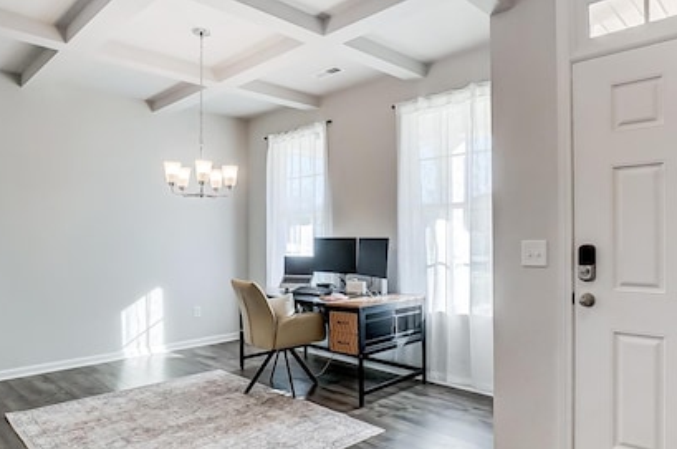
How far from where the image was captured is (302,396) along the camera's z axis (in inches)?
151

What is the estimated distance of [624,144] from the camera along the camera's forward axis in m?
2.00

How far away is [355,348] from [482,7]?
253 centimetres

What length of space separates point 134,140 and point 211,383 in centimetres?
288

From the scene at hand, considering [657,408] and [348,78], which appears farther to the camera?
[348,78]

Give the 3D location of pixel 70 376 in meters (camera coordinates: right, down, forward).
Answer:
(-2.45, 1.43, 4.77)

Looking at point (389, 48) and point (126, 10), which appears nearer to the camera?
point (126, 10)

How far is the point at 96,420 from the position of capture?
3558mm

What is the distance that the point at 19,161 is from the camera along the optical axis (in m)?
4.98

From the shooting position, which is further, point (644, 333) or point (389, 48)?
point (389, 48)

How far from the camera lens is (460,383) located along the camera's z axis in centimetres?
390

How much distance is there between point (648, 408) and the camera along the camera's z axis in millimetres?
1896

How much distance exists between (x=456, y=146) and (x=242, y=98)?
258 cm

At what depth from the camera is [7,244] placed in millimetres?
4898

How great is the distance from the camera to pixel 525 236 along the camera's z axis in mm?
2326

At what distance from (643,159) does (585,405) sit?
1145mm

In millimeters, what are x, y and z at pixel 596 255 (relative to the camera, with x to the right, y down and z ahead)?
(1190, 145, 2076)

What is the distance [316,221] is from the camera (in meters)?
5.41

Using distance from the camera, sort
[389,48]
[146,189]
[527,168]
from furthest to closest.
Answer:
1. [146,189]
2. [389,48]
3. [527,168]

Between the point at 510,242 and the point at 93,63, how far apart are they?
3981mm

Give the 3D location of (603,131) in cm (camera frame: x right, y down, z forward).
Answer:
(121, -42, 207)

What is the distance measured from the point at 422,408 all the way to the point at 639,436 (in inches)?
68.2

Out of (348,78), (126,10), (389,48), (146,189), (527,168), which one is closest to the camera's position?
(527,168)
